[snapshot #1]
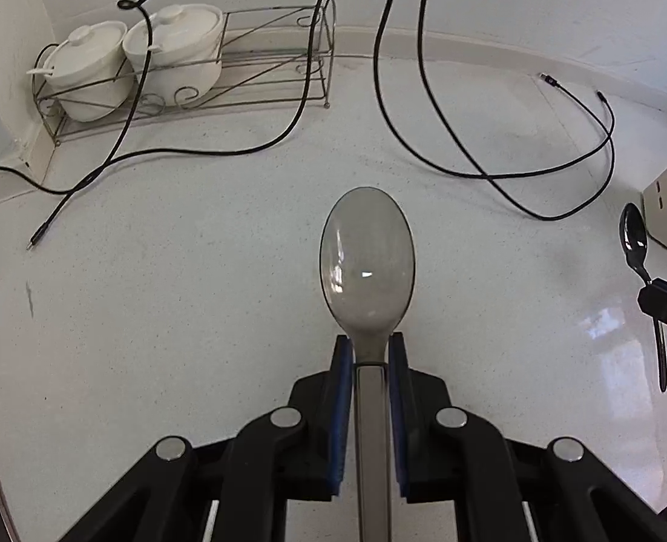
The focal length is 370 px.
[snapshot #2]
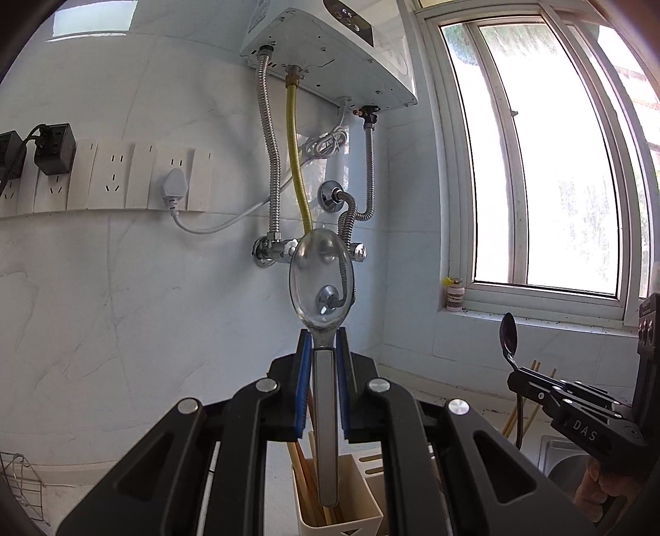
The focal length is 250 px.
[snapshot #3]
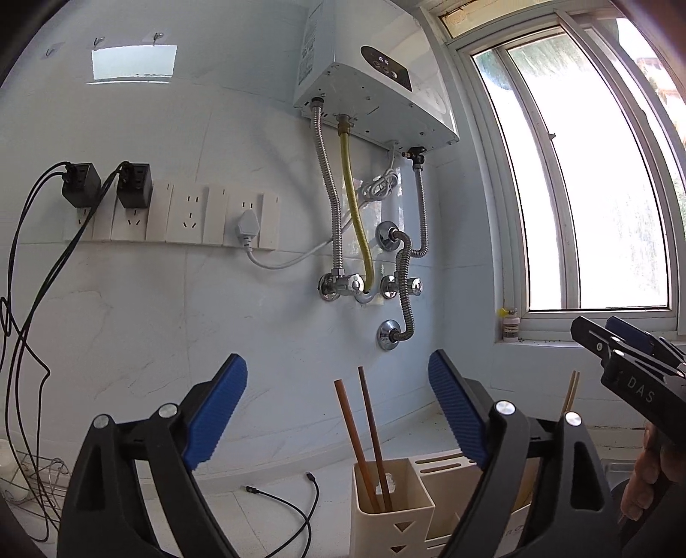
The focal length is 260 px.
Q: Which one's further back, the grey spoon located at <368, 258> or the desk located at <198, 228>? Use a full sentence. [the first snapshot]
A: Of the grey spoon located at <368, 258> and the desk located at <198, 228>, the more remote from the camera is the desk.
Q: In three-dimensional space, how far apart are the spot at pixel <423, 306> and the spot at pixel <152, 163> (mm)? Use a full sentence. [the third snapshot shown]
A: The distance separating the spot at pixel <423, 306> and the spot at pixel <152, 163> is roughly 619 mm.
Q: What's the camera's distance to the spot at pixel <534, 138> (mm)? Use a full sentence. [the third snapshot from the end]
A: The spot at pixel <534, 138> is at a depth of 358 mm.
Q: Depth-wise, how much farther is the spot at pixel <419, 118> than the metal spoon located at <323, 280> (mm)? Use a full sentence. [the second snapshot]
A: The distance from the camera to the spot at pixel <419, 118> minus the distance to the metal spoon located at <323, 280> comes out to 406 mm.
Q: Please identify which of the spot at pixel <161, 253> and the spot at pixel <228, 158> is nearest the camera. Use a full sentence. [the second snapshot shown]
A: Of the spot at pixel <161, 253> and the spot at pixel <228, 158>, the lower depth value goes to the spot at pixel <161, 253>.
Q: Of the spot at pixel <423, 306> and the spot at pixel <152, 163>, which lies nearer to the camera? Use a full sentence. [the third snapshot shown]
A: The nearer to the camera, of the spot at pixel <423, 306> and the spot at pixel <152, 163>, is the spot at pixel <152, 163>.
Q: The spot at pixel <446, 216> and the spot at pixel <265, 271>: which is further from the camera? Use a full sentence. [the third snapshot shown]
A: For the spot at pixel <446, 216> versus the spot at pixel <265, 271>, the deeper object is the spot at pixel <446, 216>.
